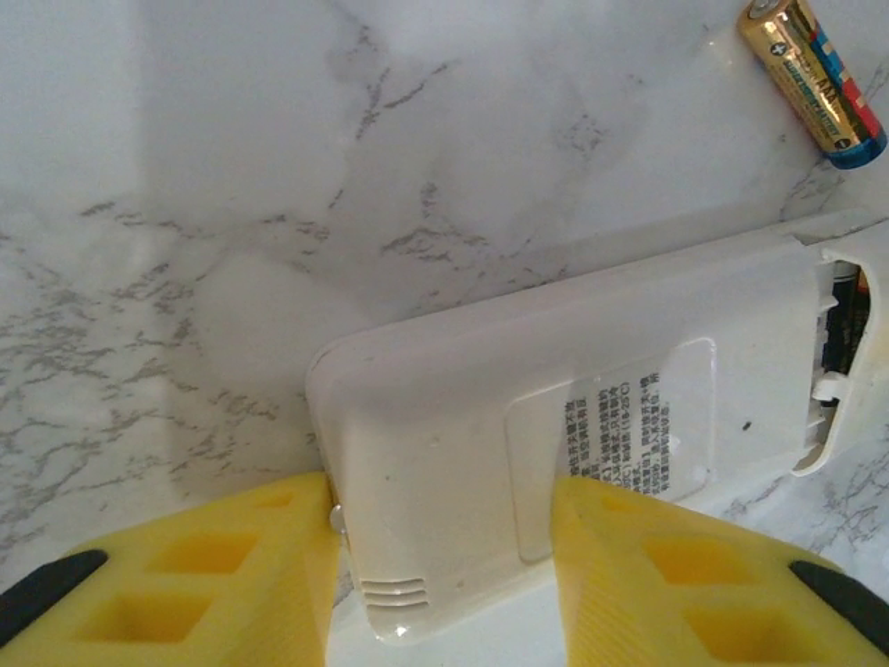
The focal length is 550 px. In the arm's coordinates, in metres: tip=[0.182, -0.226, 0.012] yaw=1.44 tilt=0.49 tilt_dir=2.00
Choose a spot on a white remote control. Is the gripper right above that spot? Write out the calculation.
White remote control: pixel (474, 417)
Spot straight below the gripper: (448, 500)
Error right in the picture ≈ -0.001 m
Error up in the picture ≈ 0.021 m
Picture right, in the arm's axes = (cos(yaw), sin(yaw)) = (cos(1.44), sin(1.44)) = (0.130, 0.991)
Picture up, in the arm's axes = (-sin(yaw), cos(yaw)) = (-0.991, 0.130)
Move = error right × picture right + error up × picture up = -0.001 × (0.130, 0.991) + 0.021 × (-0.991, 0.130) = (-0.021, 0.002) m
Goal = tip + move = (0.182, -0.226) + (-0.021, 0.002) = (0.161, -0.224) m
Length of the move = √((-0.021)² + 0.002²) = 0.021 m
Lined up (within 0.02 m)? 0.021 ≥ 0.02, so no
